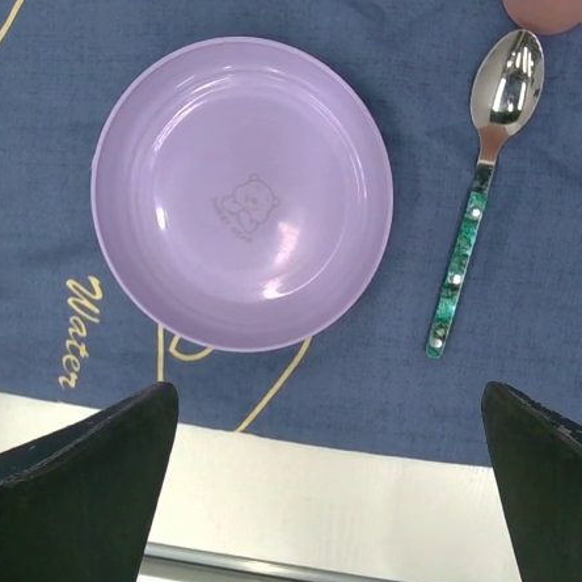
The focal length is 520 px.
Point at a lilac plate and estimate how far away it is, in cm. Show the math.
Position in the image: (243, 189)
Endpoints: (241, 38), (241, 350)
Apparent span = 350 - 38 = 312 px
Real span: about 19.9 cm
Depth = focal length * real span / apparent span = 520 * 19.9 / 312 = 33.2 cm
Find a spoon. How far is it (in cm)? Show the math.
Position in the image: (511, 72)
Endpoints: (439, 356), (521, 31)
Apparent span = sqrt((521 - 439)^2 + (356 - 31)^2) = 335 px
Real span: about 20.9 cm
Depth = focal length * real span / apparent span = 520 * 20.9 / 335 = 32.4 cm
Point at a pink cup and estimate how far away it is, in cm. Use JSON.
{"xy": [528, 19], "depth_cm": 31.2}
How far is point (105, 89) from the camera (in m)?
0.35
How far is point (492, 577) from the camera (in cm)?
39.3
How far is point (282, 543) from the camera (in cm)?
40.2
